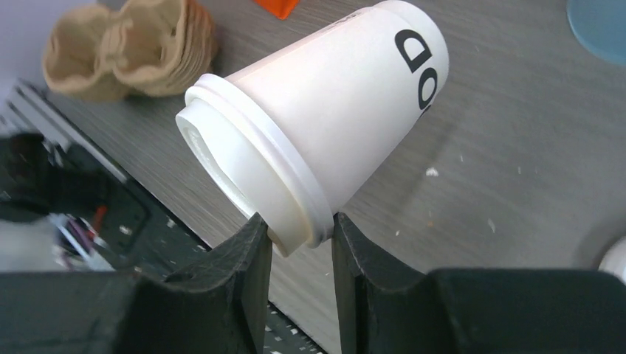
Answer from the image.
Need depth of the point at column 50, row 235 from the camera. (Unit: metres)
0.465 meters
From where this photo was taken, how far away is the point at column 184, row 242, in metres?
0.375 meters
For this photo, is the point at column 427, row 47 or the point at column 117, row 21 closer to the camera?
the point at column 427, row 47
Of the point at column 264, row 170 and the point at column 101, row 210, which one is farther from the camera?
the point at column 101, row 210
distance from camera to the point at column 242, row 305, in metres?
0.074 meters
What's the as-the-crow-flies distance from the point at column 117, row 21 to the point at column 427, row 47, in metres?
0.365 meters
